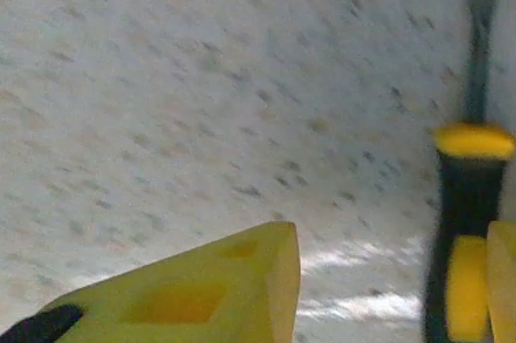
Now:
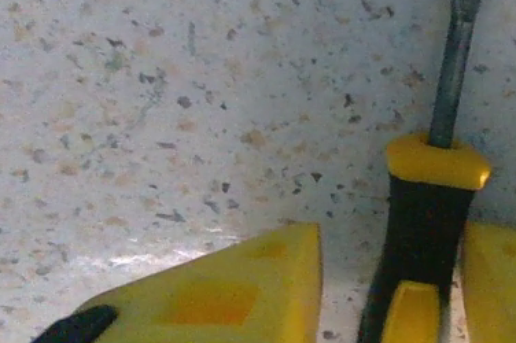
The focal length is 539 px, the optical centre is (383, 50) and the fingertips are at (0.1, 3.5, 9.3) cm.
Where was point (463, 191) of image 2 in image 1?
[497, 163]
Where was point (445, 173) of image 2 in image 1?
[482, 150]
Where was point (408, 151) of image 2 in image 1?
[451, 133]
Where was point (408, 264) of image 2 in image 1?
[459, 223]
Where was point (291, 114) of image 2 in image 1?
[350, 104]
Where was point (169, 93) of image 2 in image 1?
[251, 88]
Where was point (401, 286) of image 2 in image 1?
[456, 239]
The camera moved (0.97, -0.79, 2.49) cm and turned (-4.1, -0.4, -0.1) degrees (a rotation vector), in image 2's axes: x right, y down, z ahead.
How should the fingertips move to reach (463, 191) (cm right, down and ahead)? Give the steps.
Same point in image 1: (497, 163)
Lens distortion: small
Corrected for the turn = (497, 163) rotated by (4.1, 0.4, 0.1) degrees = (499, 124)
Disparity in y = 124 - 191 = -67 px
Pixels from centre = 124 - 50 = 74 px
Depth = (focal length × move down - pixels from centre × move ahead) / disparity = (539 × (-0.79) - 74 × 2.49) / (-67) = (-425.81 - 184.26) / (-67) = -610.07 / (-67) = 9.1 cm
Right of the camera = (x - centre x) × depth / focal length = (463 - 383) × 9.1 / 539 = 1.4 cm
Down from the camera = (y - centre y) × depth / focal length = (191 - 50) × 9.1 / 539 = 2.4 cm
From the fingertips = (right, down, depth) - fingertips = (1.4, 2.4, 9.1) - (0.1, 3.5, 9.3) = (1.3, -1.1, -0.2) cm
Is that point where the fingertips would close? maybe
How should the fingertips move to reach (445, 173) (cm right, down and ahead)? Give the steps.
Same point in image 1: (482, 150)
Lens distortion: small
Corrected for the turn = (482, 150) rotated by (4.1, 0.4, 0.1) degrees = (485, 111)
Disparity in y = 111 - 173 = -62 px
Pixels from centre = 111 - 50 = 61 px
Depth = (focal length × move down - pixels from centre × move ahead) / disparity = (539 × (-0.79) - 61 × 2.49) / (-62) = (-425.81 - 151.89) / (-62) = -577.7 / (-62) = 9.3 cm
Right of the camera = (x - centre x) × depth / focal length = (445 - 383) × 9.3 / 539 = 1.1 cm
Down from the camera = (y - centre y) × depth / focal length = (173 - 50) × 9.3 / 539 = 2.1 cm
From the fingertips = (right, down, depth) - fingertips = (1.1, 2.1, 9.3) - (0.1, 3.5, 9.3) = (1.0, -1.4, 0.0) cm
Is that point where the fingertips would close? maybe
